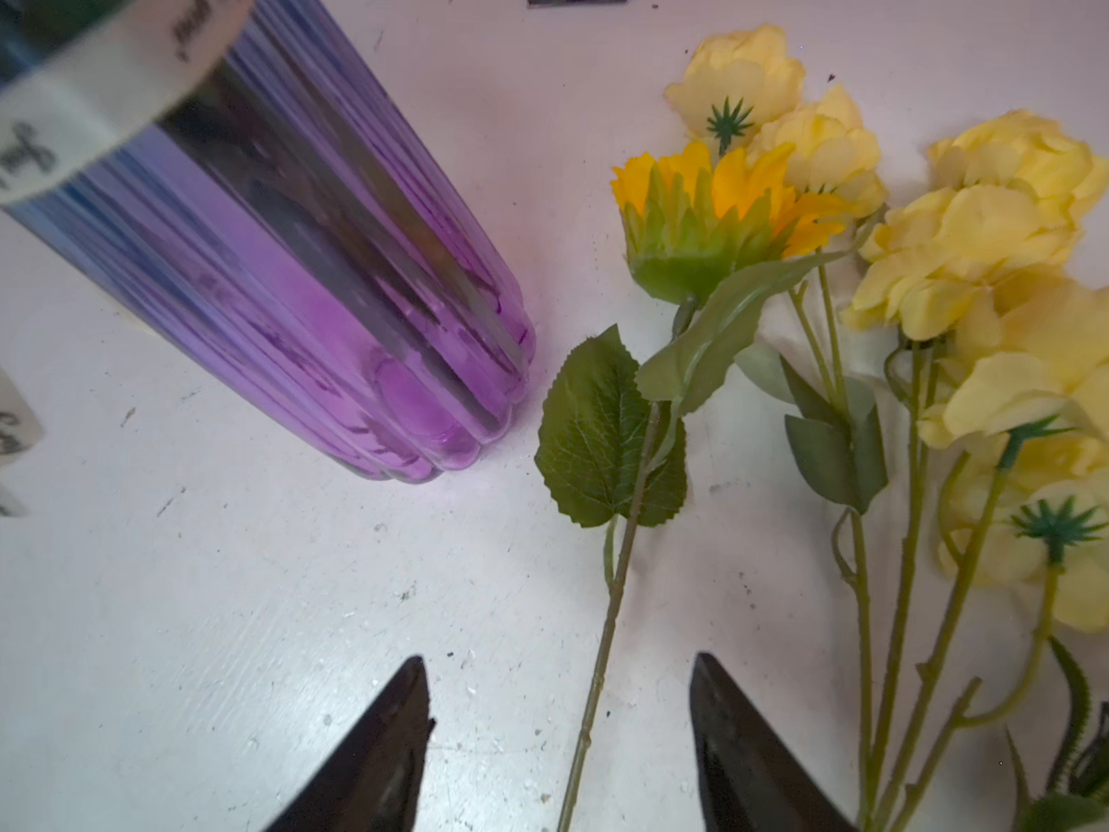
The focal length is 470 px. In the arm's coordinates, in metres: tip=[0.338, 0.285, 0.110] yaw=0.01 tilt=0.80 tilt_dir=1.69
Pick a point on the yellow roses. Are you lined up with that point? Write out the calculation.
Yellow roses: pixel (985, 238)
Where the gripper would land if it went straight down: (594, 635)
Offset right in the image ≈ 0.144 m
Offset up in the image ≈ 0.129 m
Image right, in the arm's axes = (cos(yaw), sin(yaw)) = (cos(0.01), sin(0.01)) = (1.000, 0.010)
Image up, in the arm's axes = (-sin(yaw), cos(yaw)) = (-0.010, 1.000)
Move = offset right × image right + offset up × image up = 0.144 × (1.000, 0.010) + 0.129 × (-0.010, 1.000) = (0.143, 0.130) m
Target = tip + move = (0.338, 0.285) + (0.143, 0.130) = (0.481, 0.415) m
Distance to move = √(0.143² + 0.130²) = 0.193 m
Lined up (within 0.02 m)? 0.193 ≥ 0.02, so no
